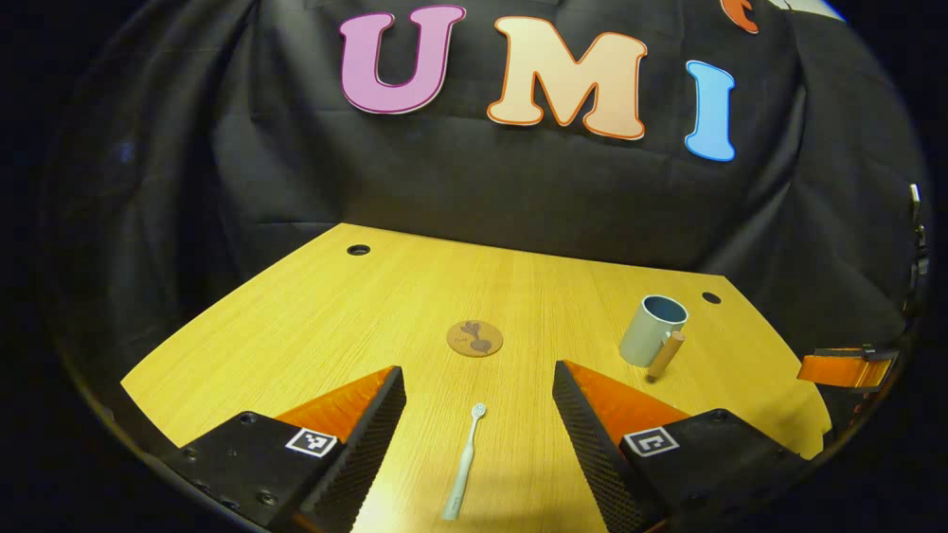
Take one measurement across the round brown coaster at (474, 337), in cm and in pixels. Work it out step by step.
True size ~ 8.1 cm
Opposite edges: (446, 338), (503, 338)
Size in the image = 503 - 446 = 57 px
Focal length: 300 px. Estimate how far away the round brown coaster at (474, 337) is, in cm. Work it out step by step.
Distance from the camera = focal length * true size / size in the image = 300 * 8.1 / 57 = 42.6 cm
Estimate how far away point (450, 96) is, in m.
0.571
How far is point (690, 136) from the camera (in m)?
0.541
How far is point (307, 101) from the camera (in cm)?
58.5
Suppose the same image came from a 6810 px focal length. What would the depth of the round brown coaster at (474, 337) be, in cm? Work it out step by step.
Distance from the camera = focal length * true size / size in the image = 6810 * 8.1 / 57 = 967.7 cm
